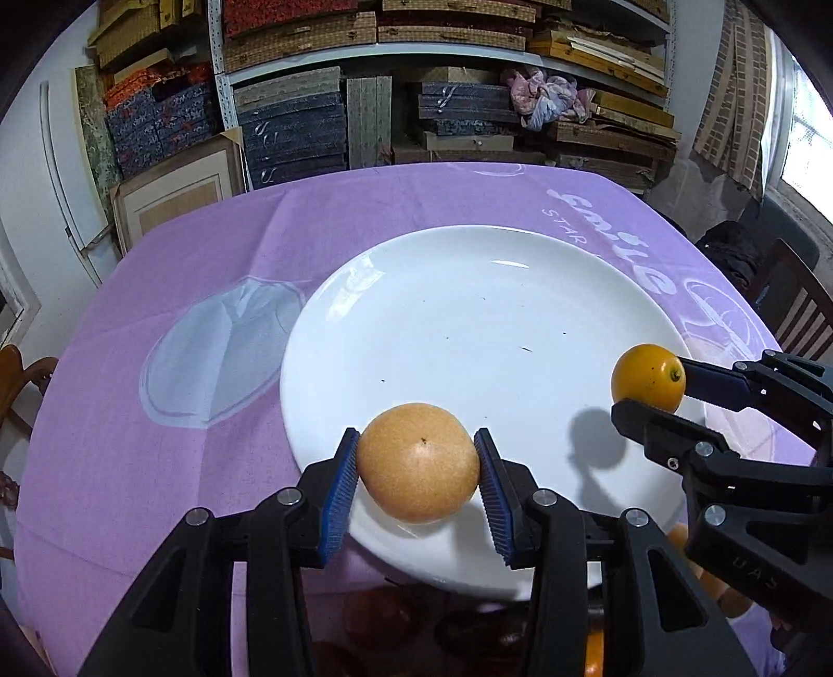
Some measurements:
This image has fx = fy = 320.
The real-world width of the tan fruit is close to 3.9 cm.
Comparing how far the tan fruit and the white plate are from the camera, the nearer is the tan fruit.
